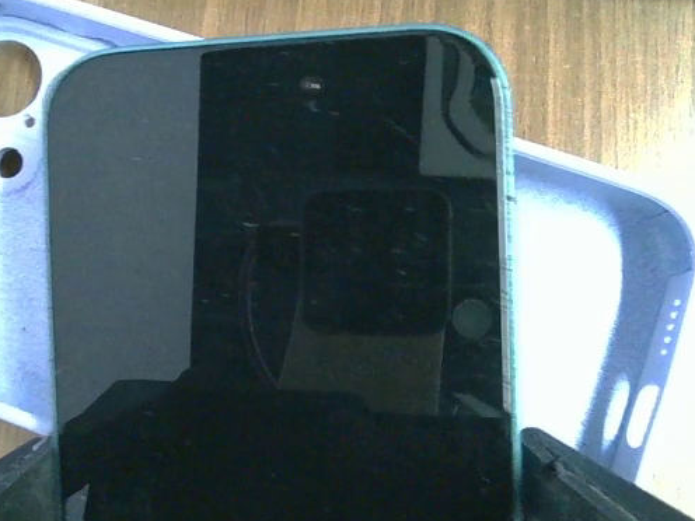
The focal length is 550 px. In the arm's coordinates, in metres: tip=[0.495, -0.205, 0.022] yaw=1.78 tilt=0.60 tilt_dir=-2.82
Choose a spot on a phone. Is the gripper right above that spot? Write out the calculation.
Phone: at (280, 209)
Where the gripper would land: (285, 468)
Gap right in the image ≈ 0.001 m
Gap up in the image ≈ 0.042 m
Image right, in the arm's axes = (cos(yaw), sin(yaw)) = (cos(1.78), sin(1.78)) = (-0.208, 0.978)
Image up, in the arm's axes = (-sin(yaw), cos(yaw)) = (-0.978, -0.208)
Move = gap right * image right + gap up * image up = 0.001 * (-0.208, 0.978) + 0.042 * (-0.978, -0.208) = (-0.041, -0.008) m
Target = tip + move = (0.495, -0.205) + (-0.041, -0.008) = (0.454, -0.213) m
Distance to move = sqrt((-0.041)^2 + (-0.008)^2) = 0.042 m
Lined up (within 0.02 m)? 0.042 >= 0.02, so no
